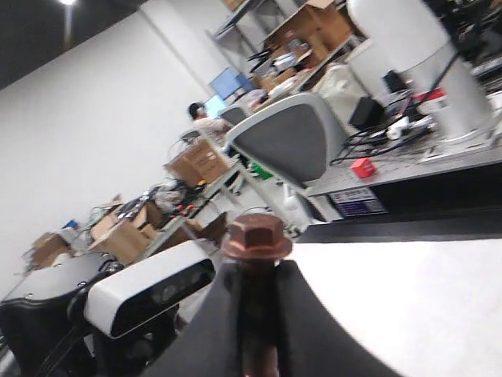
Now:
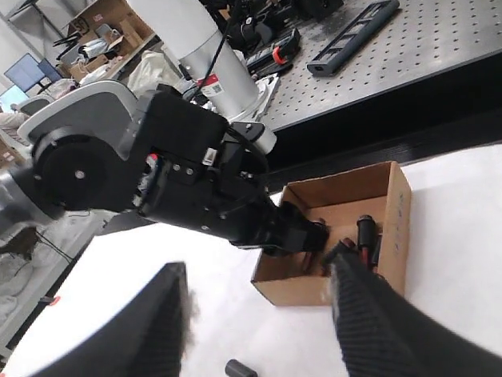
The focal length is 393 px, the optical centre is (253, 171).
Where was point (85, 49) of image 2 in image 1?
[276, 63]
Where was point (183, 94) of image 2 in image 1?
[387, 106]
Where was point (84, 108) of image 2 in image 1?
[283, 119]
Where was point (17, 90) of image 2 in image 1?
[219, 99]
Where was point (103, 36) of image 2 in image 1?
[293, 50]
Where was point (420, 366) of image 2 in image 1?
on the gripper
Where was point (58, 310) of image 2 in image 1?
hidden
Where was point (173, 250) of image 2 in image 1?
[378, 276]
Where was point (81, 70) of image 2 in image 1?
[271, 82]
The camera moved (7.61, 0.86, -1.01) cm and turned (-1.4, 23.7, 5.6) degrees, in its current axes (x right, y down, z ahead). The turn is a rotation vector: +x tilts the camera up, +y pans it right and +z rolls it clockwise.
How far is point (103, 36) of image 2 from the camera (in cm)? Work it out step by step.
Same point in image 1: (293, 50)
Lens distortion: small
Corrected for the turn = (293, 50) rotated by (1.4, -23.7, -5.6) degrees = (112, 37)
Shift in x = 112 - 103 = 9 px, too small to triangulate
Estimated depth: about 364.0 cm
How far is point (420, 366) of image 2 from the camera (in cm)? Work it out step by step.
Same point in image 1: it moves with the camera, so can't triangulate
Estimated depth: about 6.5 cm
